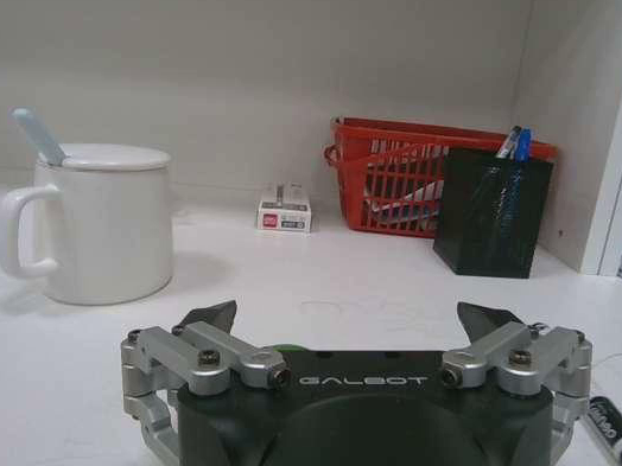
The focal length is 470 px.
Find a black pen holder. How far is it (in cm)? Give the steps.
Location: (494, 197)
Endpoints: (482, 275), (500, 159)
Size in pixels = sqrt((500 - 482)^2 + (275 - 159)^2) = 117 px
Physical size ≈ 10.6 cm
Depth = focal length * physical size / size in pixels = 470 * 10.6 / 117 = 42.6 cm
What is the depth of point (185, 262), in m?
0.388
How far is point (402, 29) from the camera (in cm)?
61.8
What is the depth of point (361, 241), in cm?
49.0
